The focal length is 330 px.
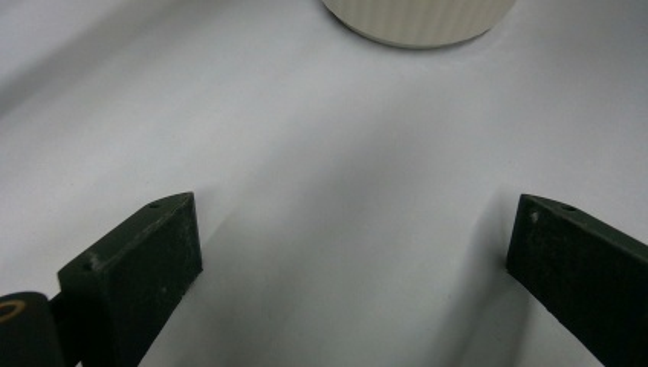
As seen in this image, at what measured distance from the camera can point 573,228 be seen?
70mm

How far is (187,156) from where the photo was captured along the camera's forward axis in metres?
0.111

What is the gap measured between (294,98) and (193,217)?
0.193 feet

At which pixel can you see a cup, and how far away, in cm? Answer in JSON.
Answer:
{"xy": [416, 19], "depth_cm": 11.1}

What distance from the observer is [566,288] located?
72mm

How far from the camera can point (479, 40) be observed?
13.1 cm

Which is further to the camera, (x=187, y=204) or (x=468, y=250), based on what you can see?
(x=468, y=250)

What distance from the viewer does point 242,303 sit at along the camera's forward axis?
9.4 centimetres

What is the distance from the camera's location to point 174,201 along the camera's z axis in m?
0.078

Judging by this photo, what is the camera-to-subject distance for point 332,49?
0.422ft

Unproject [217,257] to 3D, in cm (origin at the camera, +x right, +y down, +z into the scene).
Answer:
(-3.2, 2.2, 9.9)

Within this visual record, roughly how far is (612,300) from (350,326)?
5.8 cm

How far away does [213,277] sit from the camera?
0.317 feet

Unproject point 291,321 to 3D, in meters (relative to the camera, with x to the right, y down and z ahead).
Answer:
(-0.009, 0.038, 0.092)

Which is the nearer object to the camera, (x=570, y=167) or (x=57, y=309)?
(x=57, y=309)

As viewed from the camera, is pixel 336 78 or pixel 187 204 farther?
pixel 336 78

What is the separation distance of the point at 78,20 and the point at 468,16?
152 mm

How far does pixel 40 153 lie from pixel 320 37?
0.108 m
